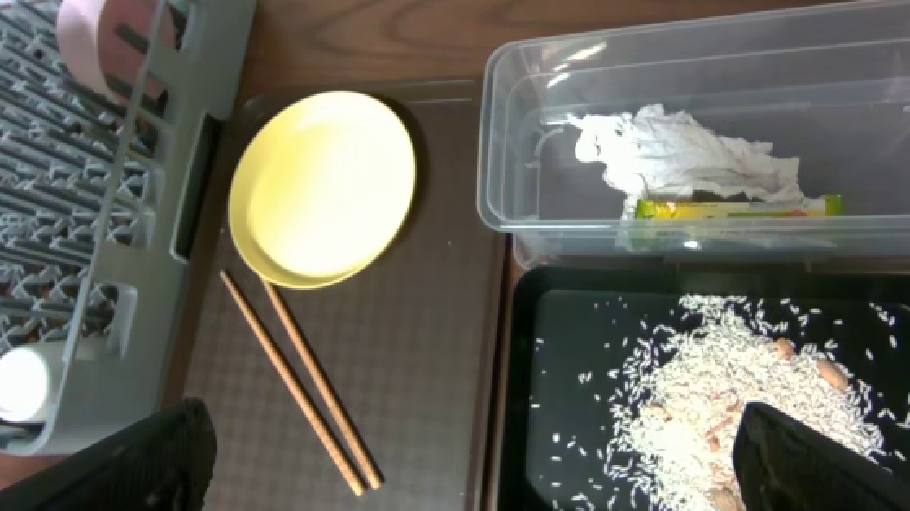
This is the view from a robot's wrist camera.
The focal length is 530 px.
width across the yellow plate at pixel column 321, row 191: 7 inches.
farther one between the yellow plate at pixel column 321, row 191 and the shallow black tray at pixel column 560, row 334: The yellow plate.
